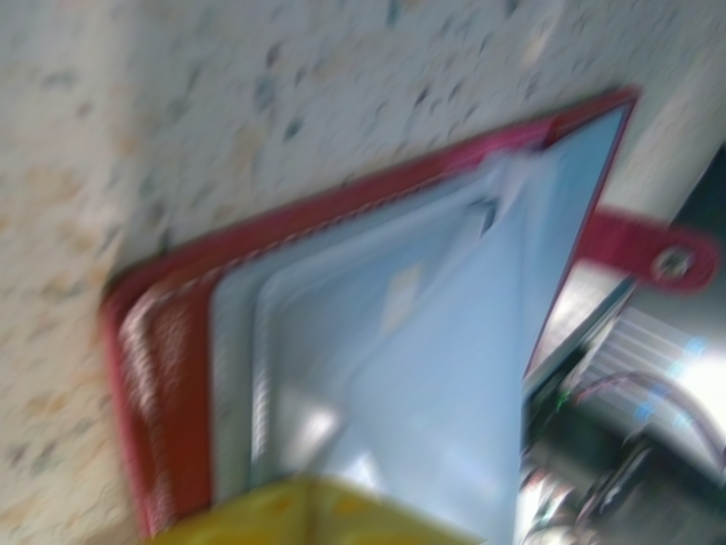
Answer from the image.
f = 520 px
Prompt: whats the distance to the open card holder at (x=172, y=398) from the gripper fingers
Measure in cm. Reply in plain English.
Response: 4.4 centimeters, roughly.

